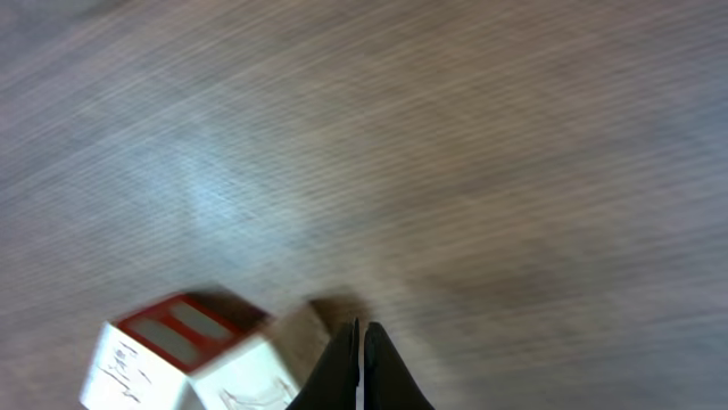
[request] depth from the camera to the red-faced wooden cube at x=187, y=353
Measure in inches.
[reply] Maybe 4.2 in.
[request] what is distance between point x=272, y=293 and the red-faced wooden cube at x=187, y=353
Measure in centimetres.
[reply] About 3.1 cm.
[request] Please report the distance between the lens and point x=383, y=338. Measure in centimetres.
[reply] That's 8.1 cm.
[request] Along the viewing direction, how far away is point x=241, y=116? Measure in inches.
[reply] 4.8 in, roughly.
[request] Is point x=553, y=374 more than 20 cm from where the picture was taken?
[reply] no
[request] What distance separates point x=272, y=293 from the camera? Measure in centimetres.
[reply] Looks like 12.5 cm.
